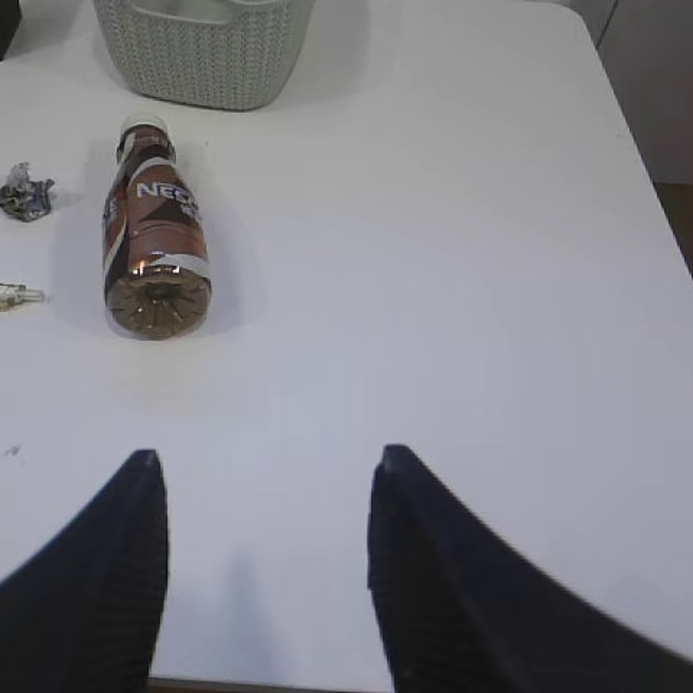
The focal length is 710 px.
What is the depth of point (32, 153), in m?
0.499
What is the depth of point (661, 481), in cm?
36.5
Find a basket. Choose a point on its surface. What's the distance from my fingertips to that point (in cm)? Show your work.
Where the fingertips would meet: pixel (265, 467), depth ≈ 12.1 cm
Basket: pixel (214, 54), depth ≈ 49.1 cm
Ahead = object depth − fingertip depth = 49.1 − 12.1 = 37.0 cm
Right of the fingertips ≈ -3.9 cm
Down from the fingertips ≈ -20.8 cm
Total distance = √(ahead² + right² + down²) = √(37.0² + (-3.9)² + (-20.8)²) = 42.6 cm
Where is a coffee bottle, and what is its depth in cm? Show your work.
Position in the image: (156, 260)
Opposite edges: (104, 226), (199, 226)
Size in the image = 199 − 104 = 95 px
Real size ≈ 5.3 cm
Depth = focal length × real size / size in the image = 710 × 5.3 / 95 = 39.6 cm
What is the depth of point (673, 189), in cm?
163.4
